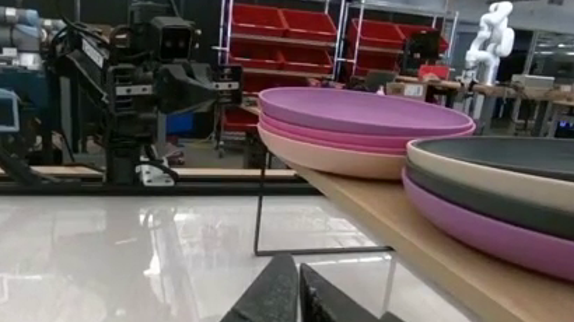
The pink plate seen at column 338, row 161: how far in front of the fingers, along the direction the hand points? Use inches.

9in along the approach axis.

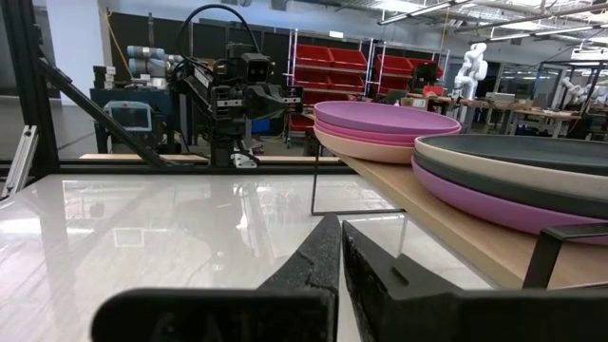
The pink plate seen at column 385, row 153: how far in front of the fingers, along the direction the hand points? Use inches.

9in along the approach axis.

